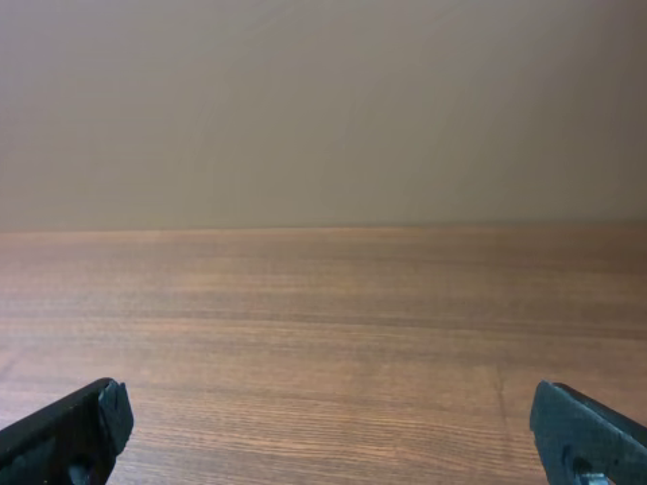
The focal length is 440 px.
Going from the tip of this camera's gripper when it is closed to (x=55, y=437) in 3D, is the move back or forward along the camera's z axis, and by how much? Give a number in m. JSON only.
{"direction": "back", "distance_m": 0.023}

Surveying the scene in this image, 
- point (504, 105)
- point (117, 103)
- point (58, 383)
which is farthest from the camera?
point (117, 103)

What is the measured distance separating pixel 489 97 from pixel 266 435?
0.451 m

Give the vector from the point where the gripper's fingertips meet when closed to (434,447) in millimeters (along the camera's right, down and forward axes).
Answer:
(74, 105, 199)

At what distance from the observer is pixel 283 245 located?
594mm

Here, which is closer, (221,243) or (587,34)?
(587,34)

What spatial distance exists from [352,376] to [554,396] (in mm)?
287

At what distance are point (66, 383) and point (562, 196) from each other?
1.968 feet

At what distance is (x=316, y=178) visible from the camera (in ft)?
2.003

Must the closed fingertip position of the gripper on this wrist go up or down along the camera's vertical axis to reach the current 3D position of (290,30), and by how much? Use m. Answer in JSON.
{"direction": "up", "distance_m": 0.291}

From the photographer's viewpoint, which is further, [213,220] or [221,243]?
[213,220]

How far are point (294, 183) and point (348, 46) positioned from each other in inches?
7.63

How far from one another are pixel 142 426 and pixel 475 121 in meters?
0.485

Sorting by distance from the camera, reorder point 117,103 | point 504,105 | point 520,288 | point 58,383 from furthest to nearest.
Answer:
point 117,103 > point 504,105 > point 520,288 > point 58,383

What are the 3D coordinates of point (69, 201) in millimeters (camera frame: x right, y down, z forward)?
(-400, -65, 694)

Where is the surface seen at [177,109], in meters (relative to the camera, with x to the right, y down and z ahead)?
(-0.198, -0.180, 0.595)

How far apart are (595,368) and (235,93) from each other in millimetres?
500

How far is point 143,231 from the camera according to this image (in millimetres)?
690

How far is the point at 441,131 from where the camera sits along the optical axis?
0.553m

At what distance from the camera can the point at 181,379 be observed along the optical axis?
0.379 m

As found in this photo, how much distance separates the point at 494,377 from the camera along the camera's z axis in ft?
1.134

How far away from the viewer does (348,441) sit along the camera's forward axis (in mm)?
305

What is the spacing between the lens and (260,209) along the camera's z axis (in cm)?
64.6

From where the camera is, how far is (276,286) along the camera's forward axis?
504 millimetres

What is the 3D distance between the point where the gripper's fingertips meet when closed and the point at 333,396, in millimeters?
264

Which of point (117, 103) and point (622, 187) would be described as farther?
point (117, 103)

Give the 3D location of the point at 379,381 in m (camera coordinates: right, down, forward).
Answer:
(0.046, 0.113, 0.353)
